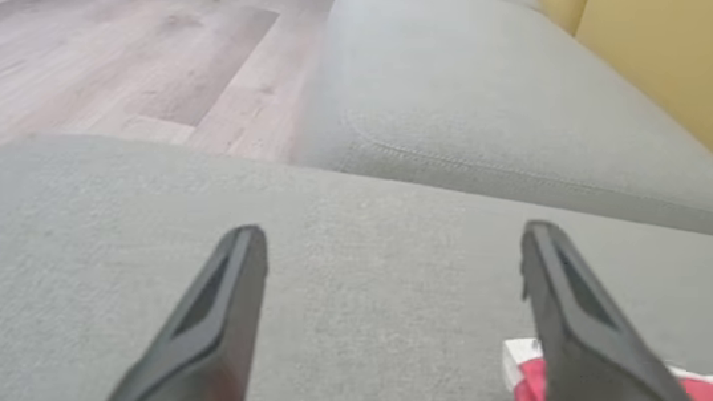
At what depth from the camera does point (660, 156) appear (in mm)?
764

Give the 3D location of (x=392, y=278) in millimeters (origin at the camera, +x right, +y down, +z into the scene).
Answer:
(21, 45, 383)

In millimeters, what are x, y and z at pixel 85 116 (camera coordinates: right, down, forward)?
(-548, -170, 1329)

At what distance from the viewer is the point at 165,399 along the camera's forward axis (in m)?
0.07

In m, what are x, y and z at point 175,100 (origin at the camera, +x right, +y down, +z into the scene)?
(-0.404, -0.224, 1.463)

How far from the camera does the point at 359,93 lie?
0.77m

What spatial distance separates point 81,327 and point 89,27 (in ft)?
5.49

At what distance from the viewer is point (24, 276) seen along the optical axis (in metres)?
0.34

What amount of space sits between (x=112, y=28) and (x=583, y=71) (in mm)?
1321

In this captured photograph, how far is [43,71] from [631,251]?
1.39 metres

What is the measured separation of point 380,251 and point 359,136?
1.002ft

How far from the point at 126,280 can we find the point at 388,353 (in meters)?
0.14

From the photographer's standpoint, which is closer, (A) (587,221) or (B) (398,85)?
(A) (587,221)

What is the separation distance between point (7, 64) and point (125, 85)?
26.0cm

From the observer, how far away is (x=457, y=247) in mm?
427

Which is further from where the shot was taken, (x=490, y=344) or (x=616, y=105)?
(x=616, y=105)

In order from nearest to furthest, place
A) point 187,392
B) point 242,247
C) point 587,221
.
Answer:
point 187,392 < point 242,247 < point 587,221

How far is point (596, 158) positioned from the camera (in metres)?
0.72

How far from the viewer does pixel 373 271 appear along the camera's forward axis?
38.8cm

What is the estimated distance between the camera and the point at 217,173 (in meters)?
0.48

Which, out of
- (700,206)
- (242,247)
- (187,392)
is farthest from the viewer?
(700,206)

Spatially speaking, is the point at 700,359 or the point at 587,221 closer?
the point at 700,359

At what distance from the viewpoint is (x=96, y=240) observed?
1.231ft
